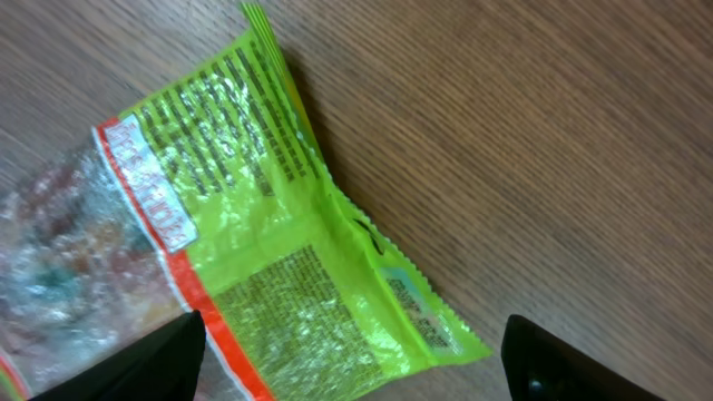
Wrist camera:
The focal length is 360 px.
In gripper coordinates, how is the packet offset from the fingertips? Report lengths in meters.
Answer:
0.055 m left / 0.014 m up / 0.038 m forward
